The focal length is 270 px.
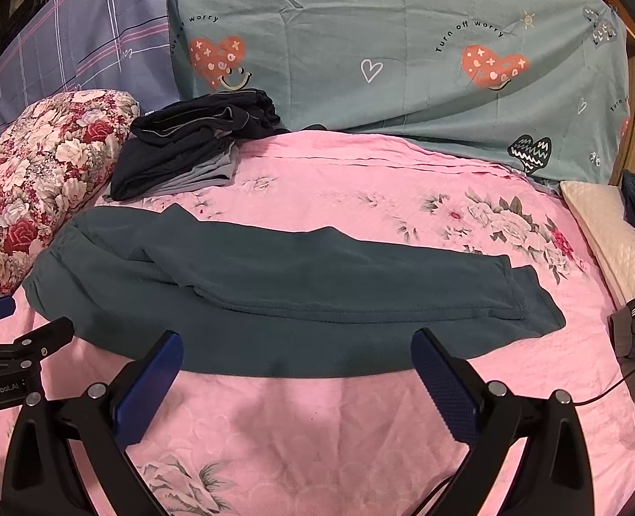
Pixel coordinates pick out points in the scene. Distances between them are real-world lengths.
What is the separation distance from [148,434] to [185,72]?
684 millimetres

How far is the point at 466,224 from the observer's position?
0.36 metres

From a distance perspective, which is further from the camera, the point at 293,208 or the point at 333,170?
the point at 333,170

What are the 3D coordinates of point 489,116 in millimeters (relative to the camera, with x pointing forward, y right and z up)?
(431, 365, 291)

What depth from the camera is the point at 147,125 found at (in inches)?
15.66

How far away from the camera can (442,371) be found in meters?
0.08

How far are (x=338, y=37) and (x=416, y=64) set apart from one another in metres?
0.16

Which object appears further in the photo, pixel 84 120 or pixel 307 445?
pixel 84 120

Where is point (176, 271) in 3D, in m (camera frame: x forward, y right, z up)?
(0.235, -0.133, -0.013)

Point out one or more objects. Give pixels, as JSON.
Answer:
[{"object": "cream cushion", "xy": [604, 230]}]

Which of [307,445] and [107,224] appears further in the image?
[107,224]

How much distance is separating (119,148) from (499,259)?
2.351 feet

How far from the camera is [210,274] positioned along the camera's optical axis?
0.25m

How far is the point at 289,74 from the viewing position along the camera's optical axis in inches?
18.28

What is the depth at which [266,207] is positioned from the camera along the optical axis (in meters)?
0.37

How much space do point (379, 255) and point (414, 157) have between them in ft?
0.90

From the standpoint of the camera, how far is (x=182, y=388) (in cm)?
18.7

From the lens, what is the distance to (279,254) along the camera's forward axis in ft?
0.99
